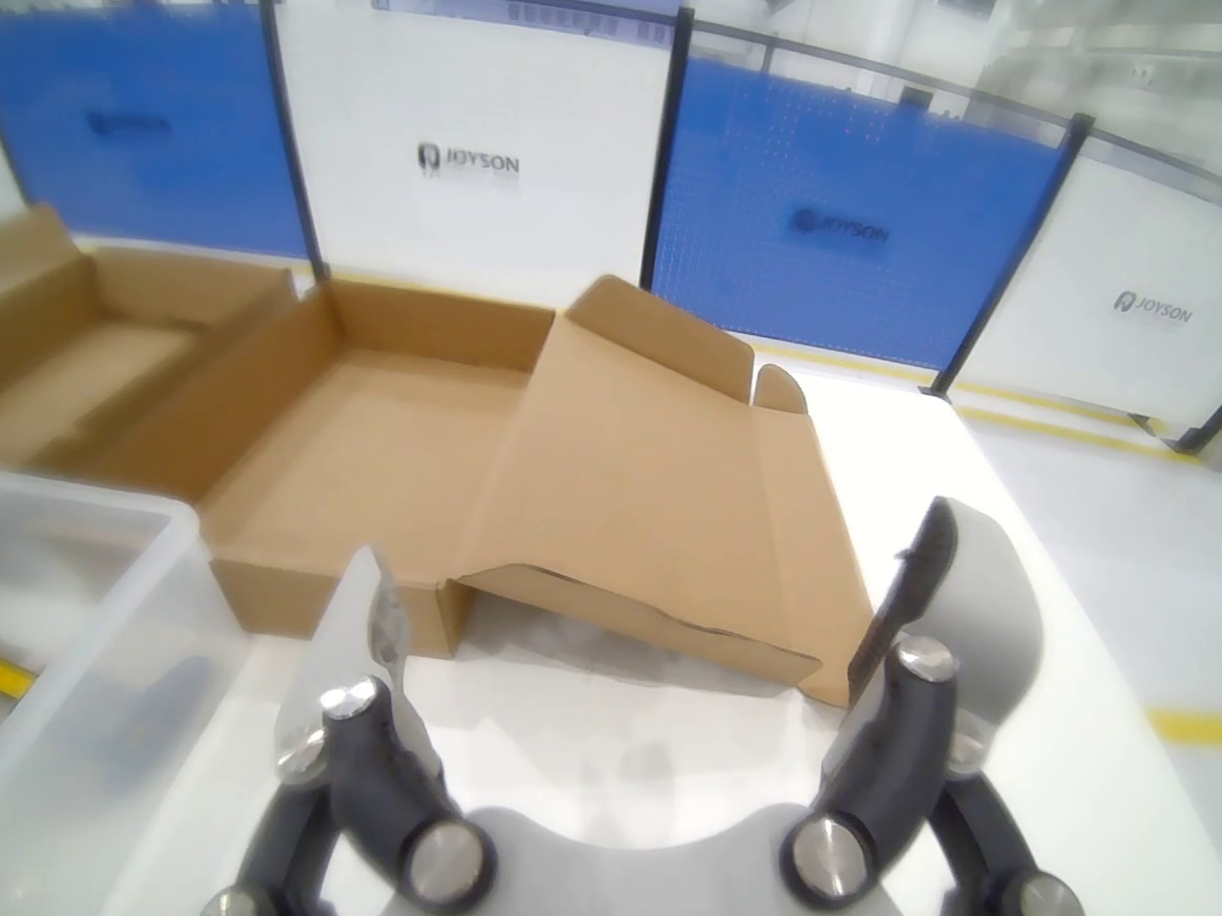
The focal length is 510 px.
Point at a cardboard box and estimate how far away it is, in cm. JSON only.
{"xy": [601, 464], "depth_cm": 34.6}
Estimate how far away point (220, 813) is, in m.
0.218
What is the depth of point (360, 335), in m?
0.485
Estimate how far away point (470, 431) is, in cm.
42.7
